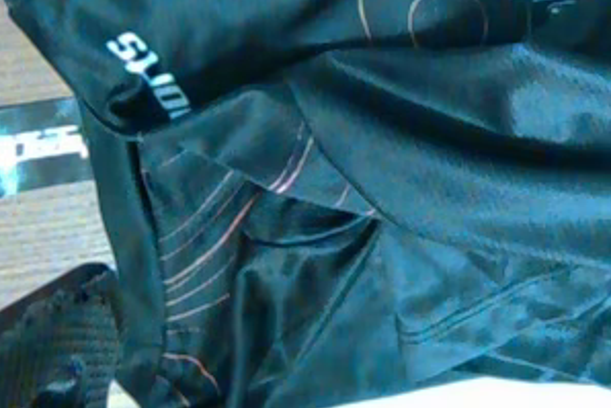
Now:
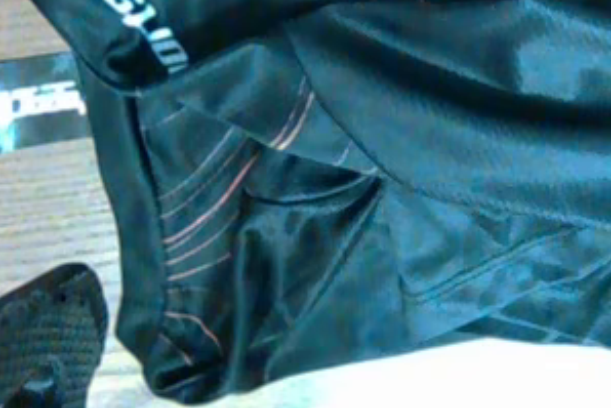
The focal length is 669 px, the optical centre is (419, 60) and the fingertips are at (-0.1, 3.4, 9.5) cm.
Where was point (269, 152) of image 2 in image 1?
[267, 194]
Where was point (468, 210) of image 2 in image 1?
[464, 250]
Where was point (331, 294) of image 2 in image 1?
[328, 334]
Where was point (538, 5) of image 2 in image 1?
[530, 51]
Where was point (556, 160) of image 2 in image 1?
[550, 201]
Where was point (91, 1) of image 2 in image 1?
[95, 48]
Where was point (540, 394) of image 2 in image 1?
out of view
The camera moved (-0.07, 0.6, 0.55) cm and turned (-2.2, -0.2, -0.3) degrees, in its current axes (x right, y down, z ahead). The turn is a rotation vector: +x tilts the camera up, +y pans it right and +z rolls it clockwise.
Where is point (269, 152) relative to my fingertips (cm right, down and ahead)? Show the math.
Match in image 1: (267, 194)
Lens distortion: small
With the camera's turn undone = (267, 194) rotated by (2.2, 0.2, 0.3) degrees = (270, 167)
Shift in y = 167 - 152 = 15 px
Pixels from centre = 167 - 60 = 107 px
Depth = (focal length × move down - pixels from centre × move ahead) / shift = (669 × 0.6 - 107 × 0.55) / 15 = (401.4 - 58.85) / 15 = 342.55 / 15 = 22.8 cm
Right of the camera = (x - centre x) × depth / focal length = (269 - 419) × 22.8 / 669 = -5.1 cm
Down from the camera = (y - centre y) × depth / focal length = (152 - 60) × 22.8 / 669 = 3.1 cm
Offset = (right, down, depth) - fingertips = (-5.1, 3.1, 22.8) - (-0.1, 3.4, 9.5) = (-5.0, -0.3, 13.3) cm
If I closed now, would that point be between the fingertips? no
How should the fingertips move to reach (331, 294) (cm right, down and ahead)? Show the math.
Match in image 1: (328, 334)
Lens distortion: small, but the parallax is too slight for a reliable depth
Estimated depth ≈ 23.8 cm
Right of the camera = (x - centre x) × depth / focal length = (331 - 419) × 23.8 / 669 = -3.1 cm
Down from the camera = (y - centre y) × depth / focal length = (294 - 60) × 23.8 / 669 = 8.3 cm
Offset = (right, down, depth) - fingertips = (-3.1, 8.3, 23.8) - (-0.1, 3.4, 9.5) = (-3.0, 4.9, 14.3) cm
If I closed now, would that point be between the fingertips? no
